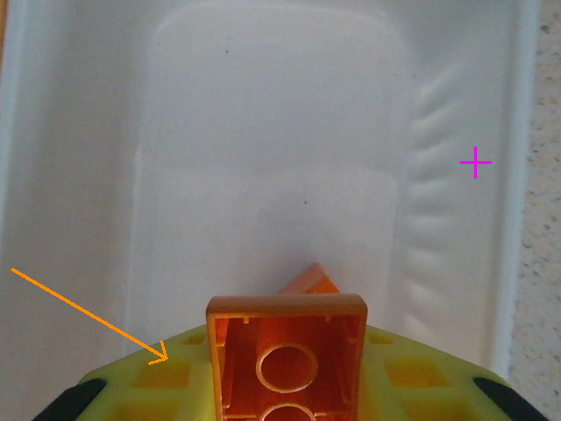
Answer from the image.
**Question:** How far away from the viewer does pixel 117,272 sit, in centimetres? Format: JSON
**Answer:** {"result_cm": 16.0}

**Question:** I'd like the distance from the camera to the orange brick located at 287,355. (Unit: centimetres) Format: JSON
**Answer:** {"result_cm": 7.7}

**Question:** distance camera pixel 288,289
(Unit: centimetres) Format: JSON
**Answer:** {"result_cm": 16.0}

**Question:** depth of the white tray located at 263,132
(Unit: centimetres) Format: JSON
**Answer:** {"result_cm": 16.7}

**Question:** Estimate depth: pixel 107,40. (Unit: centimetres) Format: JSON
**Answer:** {"result_cm": 14.0}

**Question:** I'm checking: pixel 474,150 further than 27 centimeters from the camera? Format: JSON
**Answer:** {"result": false}

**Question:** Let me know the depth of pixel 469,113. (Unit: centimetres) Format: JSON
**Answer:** {"result_cm": 12.6}

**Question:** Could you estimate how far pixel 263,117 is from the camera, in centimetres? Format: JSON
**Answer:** {"result_cm": 16.7}

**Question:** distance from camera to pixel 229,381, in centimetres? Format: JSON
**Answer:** {"result_cm": 7.4}

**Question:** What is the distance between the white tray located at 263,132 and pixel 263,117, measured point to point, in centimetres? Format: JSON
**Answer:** {"result_cm": 0.7}

